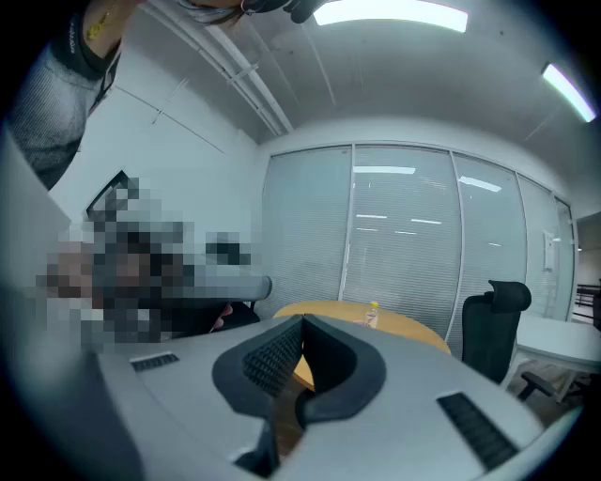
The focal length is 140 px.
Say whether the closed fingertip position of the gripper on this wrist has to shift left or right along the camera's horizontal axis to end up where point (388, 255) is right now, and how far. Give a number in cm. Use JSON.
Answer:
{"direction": "right", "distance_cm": 80.0}

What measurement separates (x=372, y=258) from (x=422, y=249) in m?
0.48

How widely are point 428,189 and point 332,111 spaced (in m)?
1.55

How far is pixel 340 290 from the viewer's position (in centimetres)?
131.6

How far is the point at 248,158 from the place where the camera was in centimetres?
188.6

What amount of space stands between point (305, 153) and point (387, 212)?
3.889 ft

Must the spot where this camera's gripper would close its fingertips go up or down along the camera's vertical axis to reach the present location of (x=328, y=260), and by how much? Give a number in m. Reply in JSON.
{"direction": "down", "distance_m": 0.134}

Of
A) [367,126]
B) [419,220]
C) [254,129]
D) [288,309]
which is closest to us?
[288,309]

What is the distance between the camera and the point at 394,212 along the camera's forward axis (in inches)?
46.84

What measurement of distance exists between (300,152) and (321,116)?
2.145ft

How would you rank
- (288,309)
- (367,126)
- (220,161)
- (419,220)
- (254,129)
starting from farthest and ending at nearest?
(254,129) → (220,161) → (367,126) → (419,220) → (288,309)

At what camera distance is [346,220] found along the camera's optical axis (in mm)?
1369

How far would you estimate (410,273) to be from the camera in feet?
3.55

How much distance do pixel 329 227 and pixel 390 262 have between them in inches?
26.60

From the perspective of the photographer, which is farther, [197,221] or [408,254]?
[197,221]

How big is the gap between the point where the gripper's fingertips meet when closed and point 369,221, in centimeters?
136.8

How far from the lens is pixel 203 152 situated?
1305mm

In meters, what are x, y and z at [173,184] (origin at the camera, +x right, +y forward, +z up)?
(-1.289, 1.084, 0.579)

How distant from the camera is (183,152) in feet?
3.65

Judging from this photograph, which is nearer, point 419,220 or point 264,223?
point 419,220

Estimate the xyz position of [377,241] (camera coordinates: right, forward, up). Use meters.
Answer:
(0.702, 1.235, 0.003)

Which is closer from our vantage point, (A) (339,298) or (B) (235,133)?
(A) (339,298)

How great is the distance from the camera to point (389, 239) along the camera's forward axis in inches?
46.94

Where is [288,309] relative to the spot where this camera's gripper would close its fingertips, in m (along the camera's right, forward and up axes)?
(-0.080, 0.808, -0.406)

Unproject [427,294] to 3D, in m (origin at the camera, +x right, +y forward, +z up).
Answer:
(1.141, 0.994, -0.474)

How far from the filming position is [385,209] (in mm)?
1227

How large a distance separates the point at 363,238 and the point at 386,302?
63.5 cm
